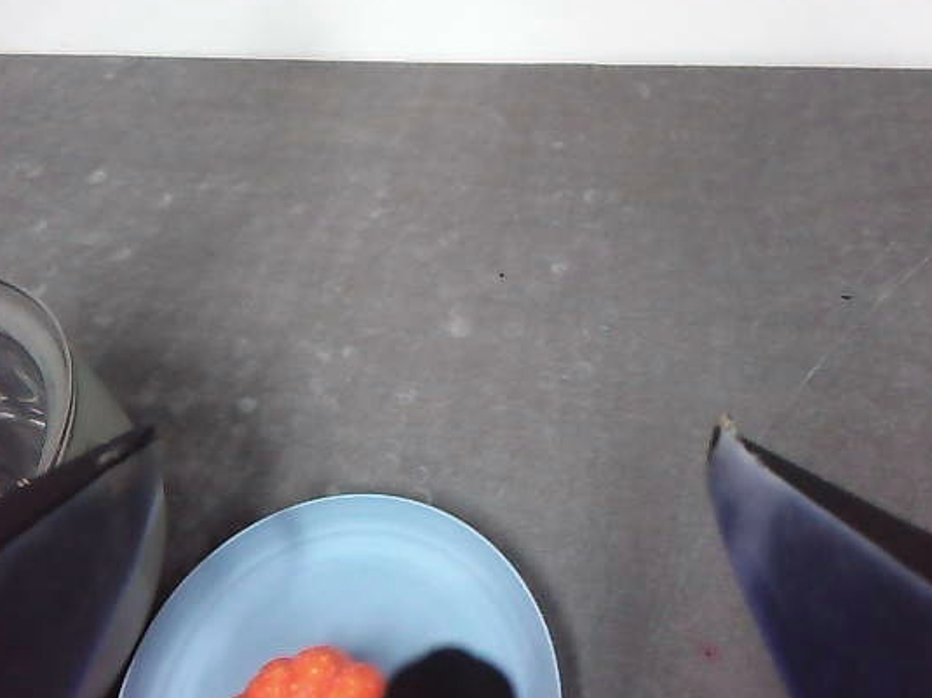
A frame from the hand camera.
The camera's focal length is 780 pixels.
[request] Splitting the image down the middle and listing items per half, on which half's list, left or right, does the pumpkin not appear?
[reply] right
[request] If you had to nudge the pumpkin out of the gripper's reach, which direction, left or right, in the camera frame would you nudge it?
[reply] left
